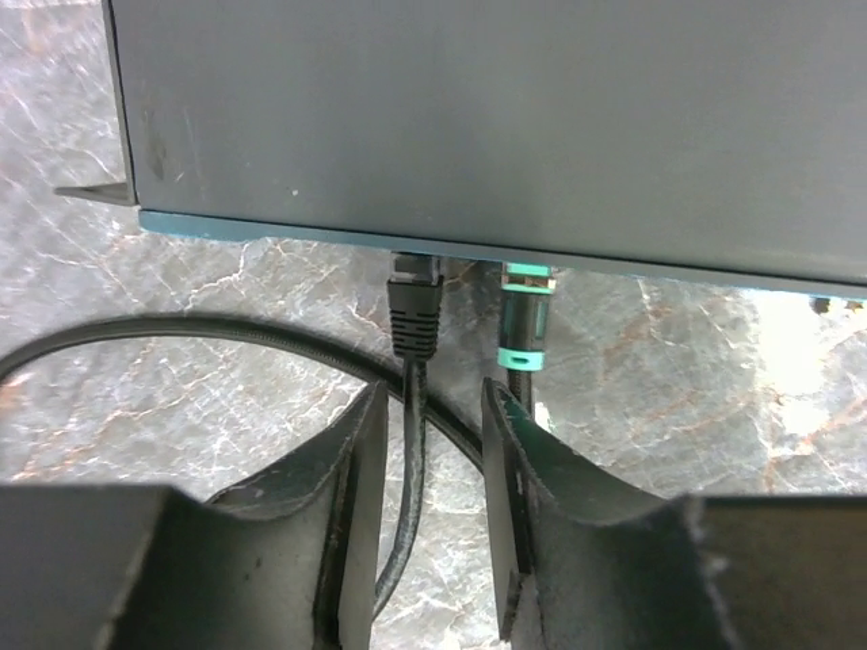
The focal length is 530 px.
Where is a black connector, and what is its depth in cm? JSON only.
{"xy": [416, 278], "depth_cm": 13.2}
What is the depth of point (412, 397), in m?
0.149
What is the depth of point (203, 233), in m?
0.109
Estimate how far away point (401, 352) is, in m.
0.140
